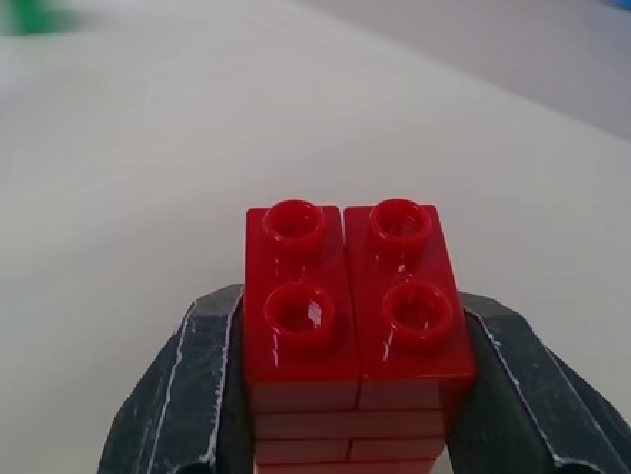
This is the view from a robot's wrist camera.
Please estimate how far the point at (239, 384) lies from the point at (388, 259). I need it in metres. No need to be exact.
Somewhere around 0.03 m.
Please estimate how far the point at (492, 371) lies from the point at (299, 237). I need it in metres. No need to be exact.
Somewhere around 0.03 m.
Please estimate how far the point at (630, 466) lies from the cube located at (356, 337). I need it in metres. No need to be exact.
Somewhere around 0.03 m.
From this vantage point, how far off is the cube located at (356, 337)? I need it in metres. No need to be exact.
0.07 m, roughly.
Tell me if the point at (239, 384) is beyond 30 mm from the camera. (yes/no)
yes
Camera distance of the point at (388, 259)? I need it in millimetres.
The camera is 82 mm from the point at (388, 259).
